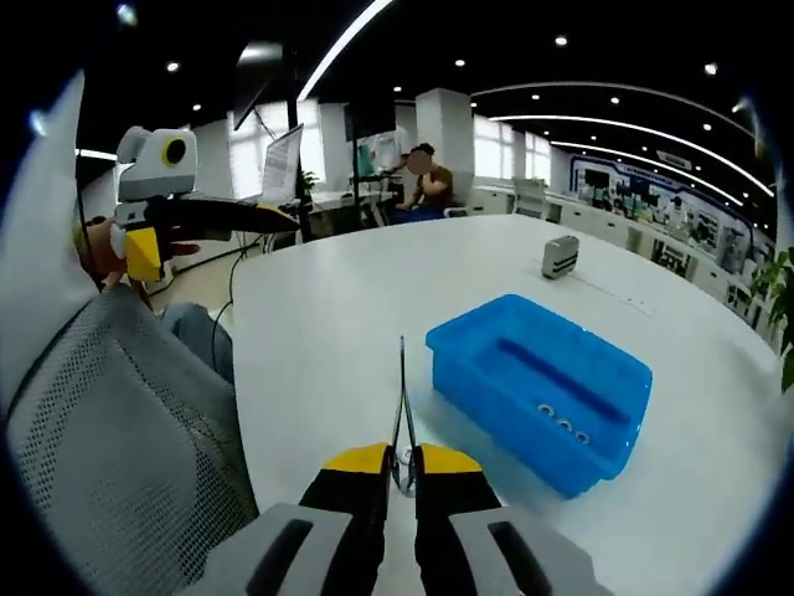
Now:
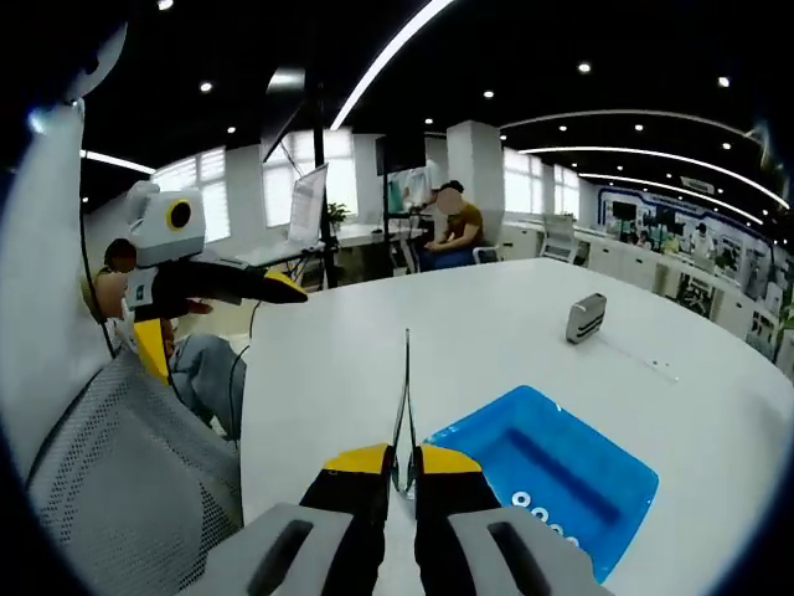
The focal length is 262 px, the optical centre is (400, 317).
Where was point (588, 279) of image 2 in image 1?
[561, 230]
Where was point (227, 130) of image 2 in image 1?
[193, 108]
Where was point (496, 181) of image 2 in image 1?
[466, 147]
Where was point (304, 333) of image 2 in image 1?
[287, 279]
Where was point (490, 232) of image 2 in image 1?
[460, 194]
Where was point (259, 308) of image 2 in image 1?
[238, 266]
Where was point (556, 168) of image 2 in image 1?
[527, 135]
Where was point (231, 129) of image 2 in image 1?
[196, 107]
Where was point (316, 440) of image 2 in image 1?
[312, 364]
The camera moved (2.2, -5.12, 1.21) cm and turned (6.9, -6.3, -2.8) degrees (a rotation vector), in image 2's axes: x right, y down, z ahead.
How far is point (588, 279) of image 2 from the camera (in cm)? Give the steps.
In image 1: (561, 230)
Lens distortion: too large to triangulate
Estimated depth ≈ 72.6 cm
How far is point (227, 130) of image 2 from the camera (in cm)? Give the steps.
In image 1: (193, 108)
Lens distortion: too large to triangulate
Estimated depth ≈ 256.5 cm
